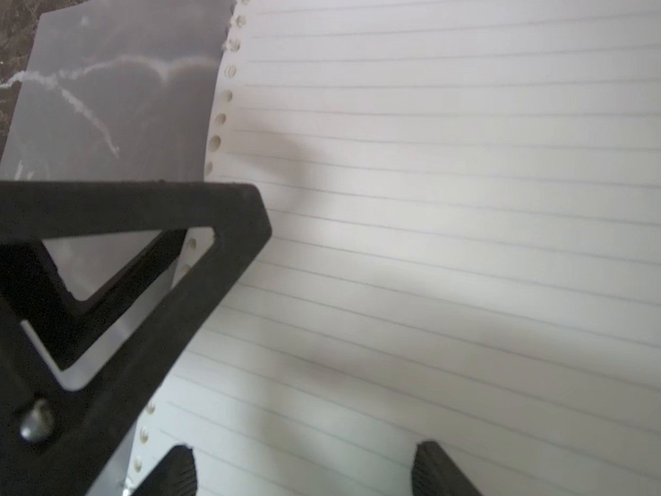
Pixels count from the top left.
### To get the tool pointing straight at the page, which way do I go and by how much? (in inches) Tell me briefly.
It needs 2.4 inches to the right and 2.9 inches up.

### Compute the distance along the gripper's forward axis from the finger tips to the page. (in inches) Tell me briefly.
Close to 1.9 inches.

